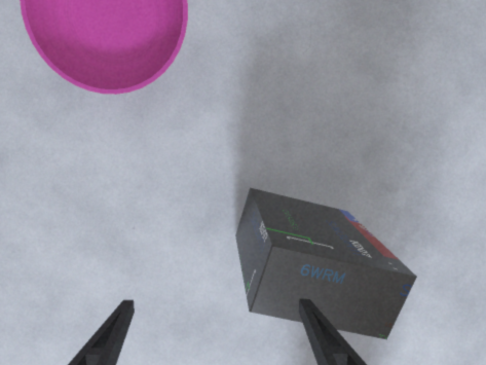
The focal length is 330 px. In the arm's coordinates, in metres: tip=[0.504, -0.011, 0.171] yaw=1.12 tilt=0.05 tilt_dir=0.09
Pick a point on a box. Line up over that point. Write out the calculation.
Box: pixel (319, 265)
Spot straight below the gripper: (212, 198)
Error right in the picture ≈ 0.055 m
Error up in the picture ≈ -0.003 m
Picture right, in the arm's axes = (cos(yaw), sin(yaw)) = (cos(1.12), sin(1.12)) = (0.436, 0.900)
Picture up, in the arm's axes = (-sin(yaw), cos(yaw)) = (-0.900, 0.436)
Move = error right × picture right + error up × picture up = 0.055 × (0.436, 0.900) + (-0.003) × (-0.900, 0.436) = (0.027, 0.048) m
Target = tip + move = (0.504, -0.011) + (0.027, 0.048) = (0.531, 0.037) m
Distance to move = √(0.027² + 0.048²) = 0.055 m
Lined up to begin with (within 0.02 m)? 0.055 ≥ 0.02, so no
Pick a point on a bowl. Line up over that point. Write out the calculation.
Bowl: pixel (104, 5)
Spot straight below the gripper: (212, 198)
Error right in the picture ≈ -0.069 m
Error up in the picture ≈ 0.136 m
Picture right, in the arm's axes = (cos(yaw), sin(yaw)) = (cos(1.12), sin(1.12)) = (0.436, 0.900)
Picture up, in the arm's axes = (-sin(yaw), cos(yaw)) = (-0.900, 0.436)
Move = error right × picture right + error up × picture up = -0.069 × (0.436, 0.900) + 0.136 × (-0.900, 0.436) = (-0.152, -0.003) m
Target = tip + move = (0.504, -0.011) + (-0.152, -0.003) = (0.352, -0.014) m
Distance to move = √((-0.152)² + (-0.003)²) = 0.152 m
Lined up to begin with (within 0.02 m)? 0.152 ≥ 0.02, so no
